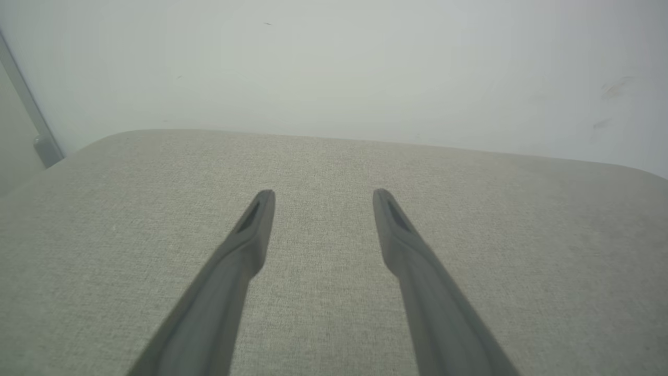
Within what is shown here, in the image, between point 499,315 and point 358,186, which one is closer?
point 499,315

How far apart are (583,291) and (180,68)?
0.769 meters

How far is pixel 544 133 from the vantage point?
0.657m

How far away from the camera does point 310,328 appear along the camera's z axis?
181mm

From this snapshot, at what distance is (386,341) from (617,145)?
36.21 inches

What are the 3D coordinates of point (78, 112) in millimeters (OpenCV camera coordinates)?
(-673, -175, 649)

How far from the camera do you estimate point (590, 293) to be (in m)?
0.216

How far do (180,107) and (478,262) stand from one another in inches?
27.67

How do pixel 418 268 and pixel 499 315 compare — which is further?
pixel 499 315

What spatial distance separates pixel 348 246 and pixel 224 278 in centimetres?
18.1

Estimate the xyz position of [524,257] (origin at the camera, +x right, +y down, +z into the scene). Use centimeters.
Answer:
(19.0, 7.8, 24.5)

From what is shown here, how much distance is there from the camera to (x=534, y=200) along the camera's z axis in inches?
12.75

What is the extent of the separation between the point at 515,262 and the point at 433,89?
46.8 centimetres

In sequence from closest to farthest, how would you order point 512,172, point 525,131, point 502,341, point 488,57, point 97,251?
point 502,341, point 97,251, point 512,172, point 488,57, point 525,131

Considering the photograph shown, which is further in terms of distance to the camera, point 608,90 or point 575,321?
point 608,90

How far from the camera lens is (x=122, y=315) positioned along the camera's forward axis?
17.6 cm

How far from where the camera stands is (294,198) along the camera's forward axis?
296mm

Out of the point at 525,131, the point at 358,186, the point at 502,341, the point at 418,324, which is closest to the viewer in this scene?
the point at 418,324

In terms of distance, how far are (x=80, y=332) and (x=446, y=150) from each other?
0.495 m

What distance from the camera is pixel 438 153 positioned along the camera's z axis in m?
0.426

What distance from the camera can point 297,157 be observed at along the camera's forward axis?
1.262 ft

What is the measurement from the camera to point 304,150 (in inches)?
16.15

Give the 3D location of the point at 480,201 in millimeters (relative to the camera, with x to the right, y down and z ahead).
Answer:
(184, 29, 314)
